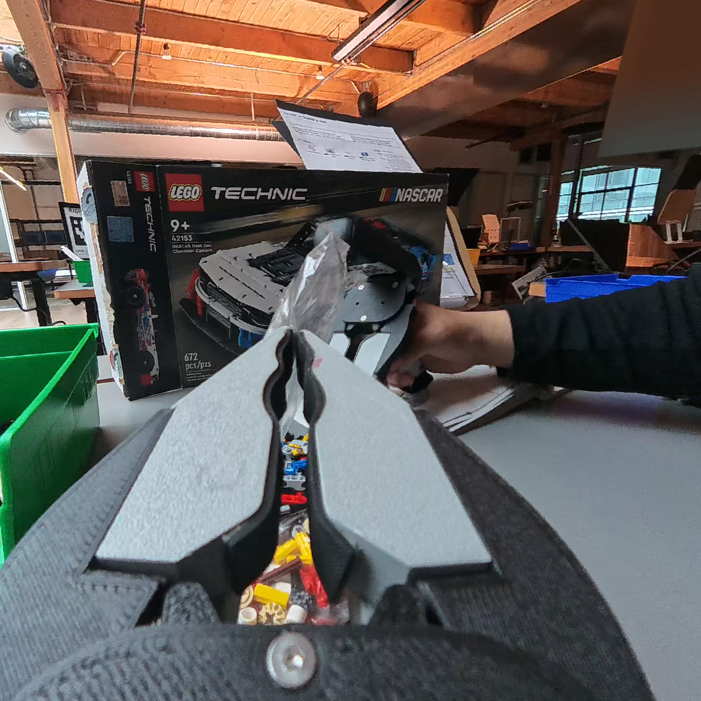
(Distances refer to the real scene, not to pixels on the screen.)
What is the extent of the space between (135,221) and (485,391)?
1.403ft

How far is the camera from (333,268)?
0.17 metres

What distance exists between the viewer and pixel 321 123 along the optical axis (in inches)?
33.10

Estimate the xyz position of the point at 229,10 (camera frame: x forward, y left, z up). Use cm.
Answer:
(476.1, 143.4, 384.4)

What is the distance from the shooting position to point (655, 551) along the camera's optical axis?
0.25 meters

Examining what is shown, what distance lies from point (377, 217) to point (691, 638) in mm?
498

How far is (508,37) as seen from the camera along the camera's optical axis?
16.260 ft

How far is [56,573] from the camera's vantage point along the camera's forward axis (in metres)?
0.06

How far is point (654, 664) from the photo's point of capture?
18.2cm

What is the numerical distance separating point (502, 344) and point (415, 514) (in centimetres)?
38.6

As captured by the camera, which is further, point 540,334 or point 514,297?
point 514,297

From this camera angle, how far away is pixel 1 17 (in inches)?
170.70

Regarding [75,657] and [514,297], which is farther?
[514,297]

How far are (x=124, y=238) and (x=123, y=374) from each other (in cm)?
15.2

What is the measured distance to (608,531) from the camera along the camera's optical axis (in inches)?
10.51

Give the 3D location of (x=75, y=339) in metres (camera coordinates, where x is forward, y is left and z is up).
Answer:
(0.368, 0.268, 0.010)

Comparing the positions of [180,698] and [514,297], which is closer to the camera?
[180,698]
